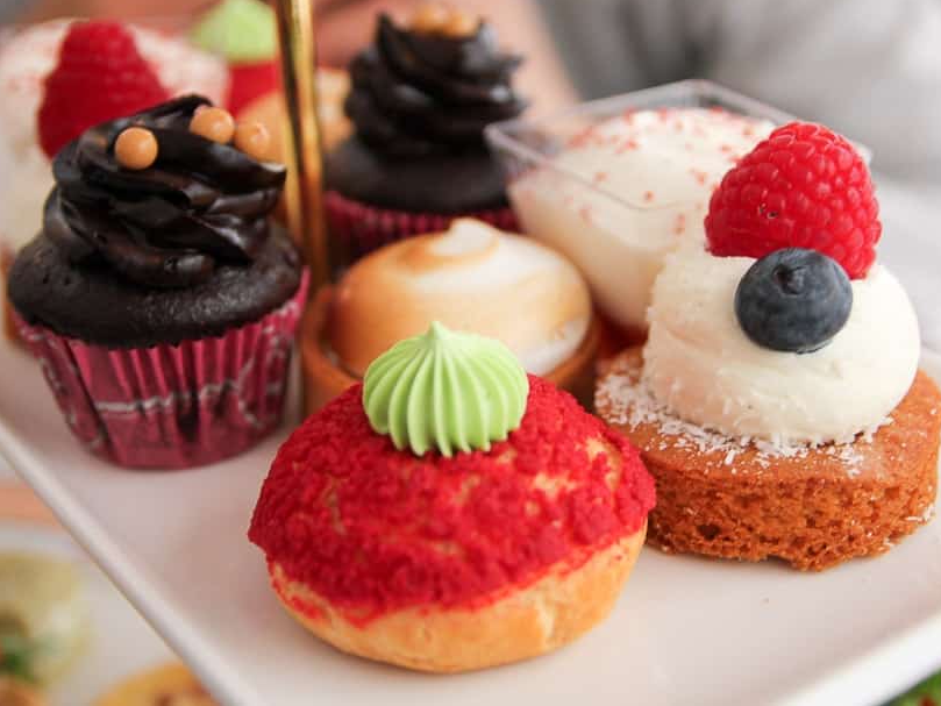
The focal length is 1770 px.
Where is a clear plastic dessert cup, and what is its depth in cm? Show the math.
Location: (625, 190)
Endpoints: (534, 237), (755, 101)
Size in the image = √((755 - 534)² + (237 - 101)²) = 259 px
True size ≈ 3.9 cm
Distance = focal length · true size / size in the image = 1770 · 3.9 / 259 = 26.7 cm
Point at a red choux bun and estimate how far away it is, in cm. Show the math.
Location: (453, 534)
Endpoints: (256, 544), (646, 519)
Size in the image = √((646 - 256)² + (544 - 519)²) = 391 px
True size ≈ 4.7 cm
Distance = focal length · true size / size in the image = 1770 · 4.7 / 391 = 21.3 cm
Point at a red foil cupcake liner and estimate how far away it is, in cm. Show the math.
Location: (171, 390)
Endpoints: (57, 401), (286, 379)
Size in the image = √((286 - 57)² + (401 - 379)²) = 230 px
True size ≈ 3.4 cm
Distance = focal length · true size / size in the image = 1770 · 3.4 / 230 = 26.2 cm
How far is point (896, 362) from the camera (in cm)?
23.2
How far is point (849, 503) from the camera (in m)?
0.227
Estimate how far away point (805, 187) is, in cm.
22.7
